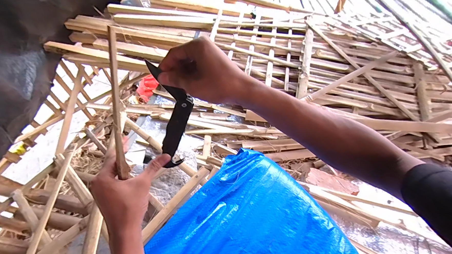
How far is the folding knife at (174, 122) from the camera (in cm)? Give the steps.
Opposite edges: (147, 60), (167, 168)
Physical size across the view ≈ 18.5 cm
Size in the image = sqrt((167 - 147)^2 + (168 - 60)^2) = 110 px
Focal length ≈ 200 px
Distance = focal length * physical size / size in the image = 200 * 18.5 / 110 = 33.6 cm
